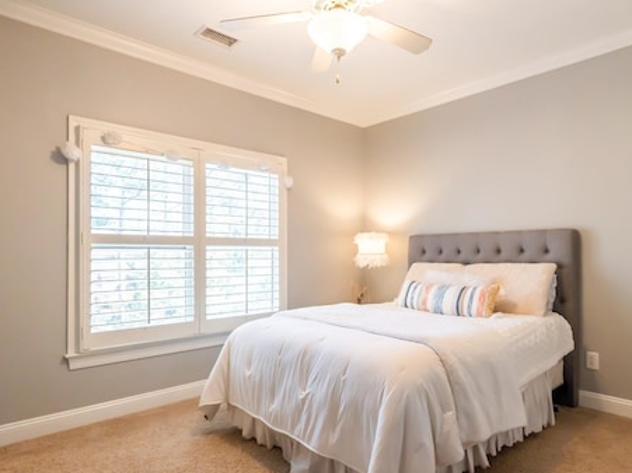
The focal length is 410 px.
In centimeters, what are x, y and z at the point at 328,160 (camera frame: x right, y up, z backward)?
(15, 78, -423)

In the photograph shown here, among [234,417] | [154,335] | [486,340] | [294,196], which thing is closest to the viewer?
[486,340]

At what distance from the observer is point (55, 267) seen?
2.75 metres

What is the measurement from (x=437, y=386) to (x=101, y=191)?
2480 mm

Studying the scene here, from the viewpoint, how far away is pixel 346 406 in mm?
1754

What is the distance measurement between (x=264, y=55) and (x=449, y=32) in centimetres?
135

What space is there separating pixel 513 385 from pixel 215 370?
1.75m

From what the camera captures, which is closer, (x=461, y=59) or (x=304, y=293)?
(x=461, y=59)

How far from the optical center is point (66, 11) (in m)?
2.71

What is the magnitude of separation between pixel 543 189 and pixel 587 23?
1.15 meters

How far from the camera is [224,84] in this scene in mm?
3514

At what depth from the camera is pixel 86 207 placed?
283 centimetres

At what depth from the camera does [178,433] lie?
8.59 ft

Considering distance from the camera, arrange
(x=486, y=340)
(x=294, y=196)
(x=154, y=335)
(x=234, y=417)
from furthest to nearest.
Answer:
(x=294, y=196)
(x=154, y=335)
(x=234, y=417)
(x=486, y=340)

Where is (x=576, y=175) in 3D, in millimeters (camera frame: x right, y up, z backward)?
(1926, 450, -2872)

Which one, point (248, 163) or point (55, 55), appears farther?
point (248, 163)

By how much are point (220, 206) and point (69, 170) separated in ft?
3.43

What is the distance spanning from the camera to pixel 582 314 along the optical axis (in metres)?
2.80

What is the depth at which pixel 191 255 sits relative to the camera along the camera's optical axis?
10.7 feet

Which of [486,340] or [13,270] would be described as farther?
[13,270]

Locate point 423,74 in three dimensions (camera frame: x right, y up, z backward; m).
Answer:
(0.91, 1.35, -3.38)

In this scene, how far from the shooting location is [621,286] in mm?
2633

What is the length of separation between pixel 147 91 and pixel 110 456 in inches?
95.5
